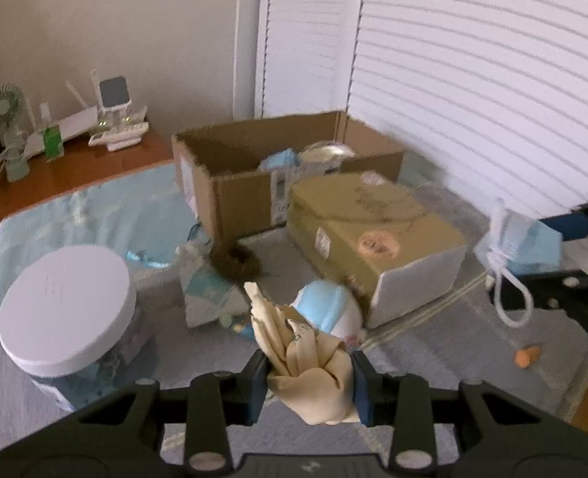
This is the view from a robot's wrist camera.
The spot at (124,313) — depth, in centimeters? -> Seen from the camera, the spot at (124,313) lies at a depth of 17.4cm.
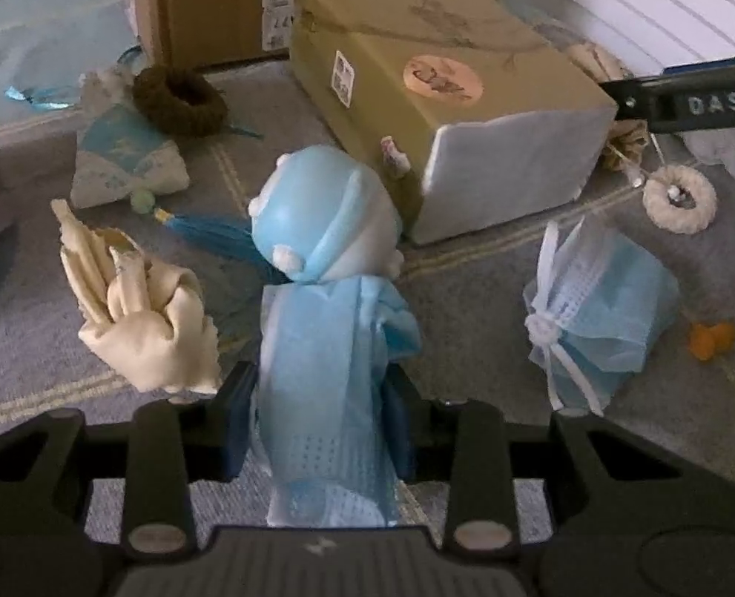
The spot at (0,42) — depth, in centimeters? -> Seen from the camera, the spot at (0,42) lies at a depth of 26.5cm.
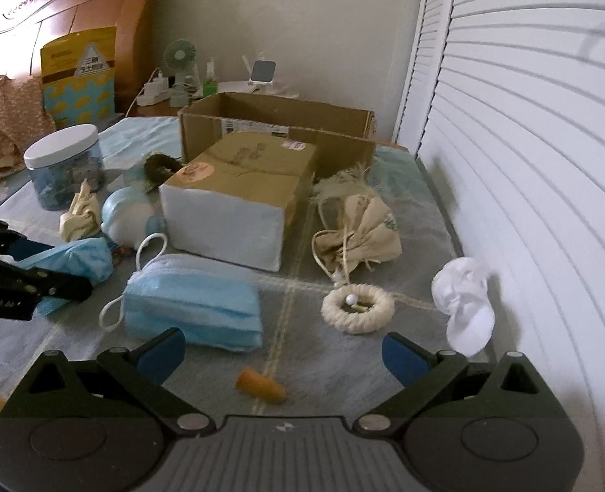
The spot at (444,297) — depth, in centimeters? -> Seen from the camera, the spot at (444,297) lies at a depth of 20.1cm.
